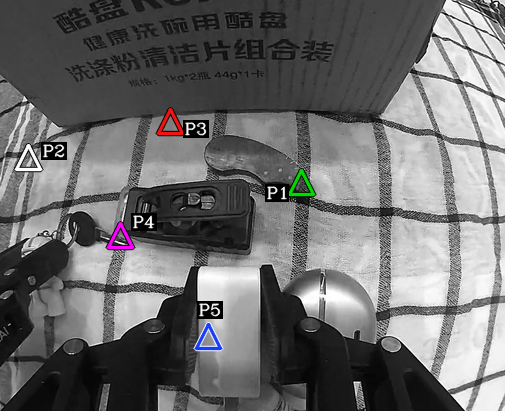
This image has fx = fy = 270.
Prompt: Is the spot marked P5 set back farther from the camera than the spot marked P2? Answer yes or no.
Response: No

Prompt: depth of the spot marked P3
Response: Roughly 6.2 inches

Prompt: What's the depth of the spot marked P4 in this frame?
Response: Roughly 5.5 inches

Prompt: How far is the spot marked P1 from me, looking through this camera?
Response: Roughly 5.7 inches

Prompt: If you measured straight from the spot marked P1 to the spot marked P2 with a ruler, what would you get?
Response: Roughly 8.2 inches

